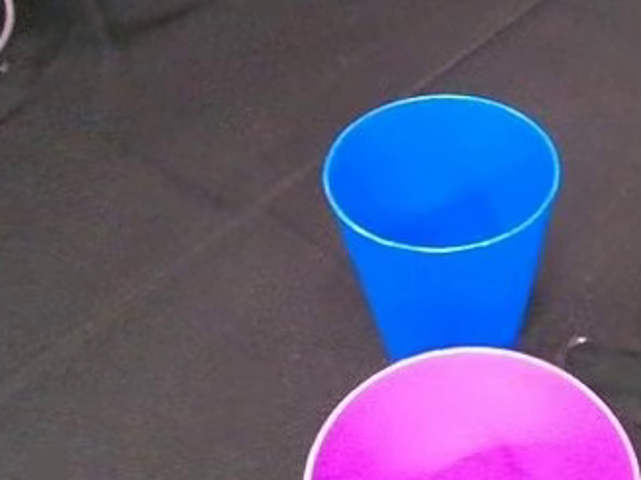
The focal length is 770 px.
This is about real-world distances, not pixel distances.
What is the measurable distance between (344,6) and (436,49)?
0.07 metres

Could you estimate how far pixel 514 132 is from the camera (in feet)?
0.73

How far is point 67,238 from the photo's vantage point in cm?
33.3

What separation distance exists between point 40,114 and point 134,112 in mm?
46

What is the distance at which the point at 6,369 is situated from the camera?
291mm

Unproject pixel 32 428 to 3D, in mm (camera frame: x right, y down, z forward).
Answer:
(-93, 62, 272)

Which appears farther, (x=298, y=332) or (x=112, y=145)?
(x=112, y=145)

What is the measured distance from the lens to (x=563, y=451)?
16.3 centimetres

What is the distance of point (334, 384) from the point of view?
26.2cm

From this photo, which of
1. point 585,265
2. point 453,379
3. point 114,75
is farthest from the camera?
point 114,75

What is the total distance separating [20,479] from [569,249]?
20.3 cm

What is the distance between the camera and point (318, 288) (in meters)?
0.29

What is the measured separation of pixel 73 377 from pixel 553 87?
24.1 centimetres

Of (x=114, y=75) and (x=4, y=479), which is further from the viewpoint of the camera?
(x=114, y=75)

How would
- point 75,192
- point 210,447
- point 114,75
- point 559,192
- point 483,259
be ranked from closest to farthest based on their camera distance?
point 483,259
point 210,447
point 559,192
point 75,192
point 114,75

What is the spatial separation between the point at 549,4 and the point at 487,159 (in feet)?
0.68

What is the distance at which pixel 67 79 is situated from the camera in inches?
16.36

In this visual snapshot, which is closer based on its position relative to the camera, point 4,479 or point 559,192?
point 4,479

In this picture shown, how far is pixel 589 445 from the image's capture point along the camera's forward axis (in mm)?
157

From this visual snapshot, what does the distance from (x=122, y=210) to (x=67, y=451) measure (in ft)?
0.36

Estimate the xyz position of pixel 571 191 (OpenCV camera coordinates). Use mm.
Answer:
(103, -20, 307)

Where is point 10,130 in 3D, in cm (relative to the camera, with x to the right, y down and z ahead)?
(-14.3, -5.2, 39.1)

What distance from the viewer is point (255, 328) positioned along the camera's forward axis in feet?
0.94
